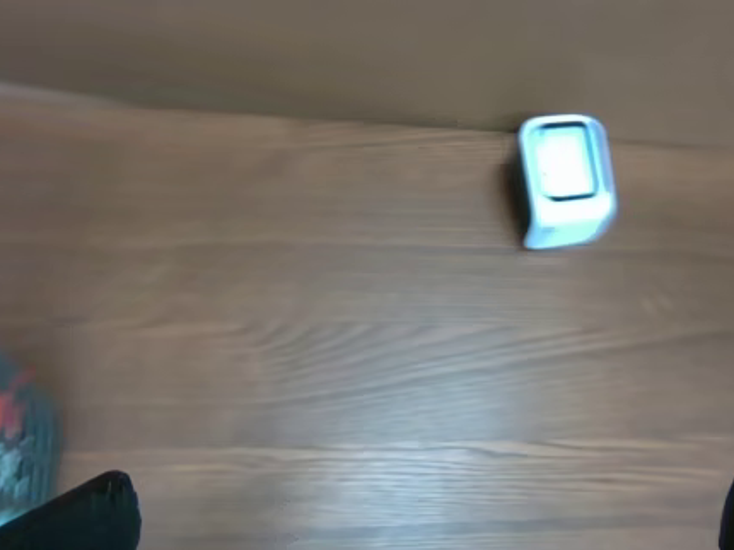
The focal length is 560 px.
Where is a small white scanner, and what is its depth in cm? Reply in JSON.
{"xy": [564, 139], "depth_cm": 58.5}
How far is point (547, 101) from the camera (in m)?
0.648
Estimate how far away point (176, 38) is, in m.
0.562
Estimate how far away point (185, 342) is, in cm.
52.4
